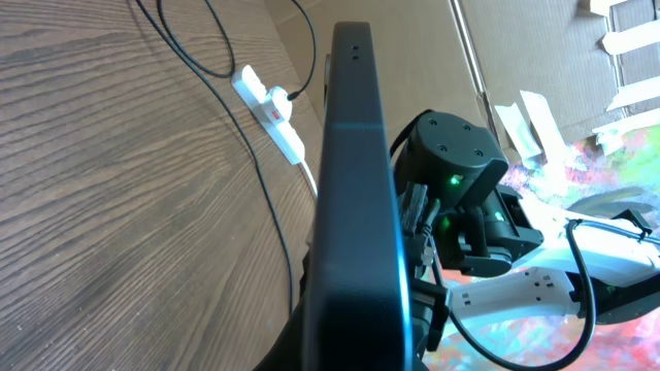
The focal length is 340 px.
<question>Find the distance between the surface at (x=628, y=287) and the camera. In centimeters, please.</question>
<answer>37.5 cm</answer>
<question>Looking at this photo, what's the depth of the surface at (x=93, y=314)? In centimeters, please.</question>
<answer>23.9 cm</answer>
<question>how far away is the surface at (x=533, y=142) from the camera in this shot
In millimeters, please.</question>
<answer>886 mm</answer>
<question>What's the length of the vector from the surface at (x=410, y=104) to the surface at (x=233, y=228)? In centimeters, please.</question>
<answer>63.6 cm</answer>
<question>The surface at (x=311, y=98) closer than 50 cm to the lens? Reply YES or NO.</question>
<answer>NO</answer>
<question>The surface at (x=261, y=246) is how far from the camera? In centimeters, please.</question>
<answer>47.0 cm</answer>
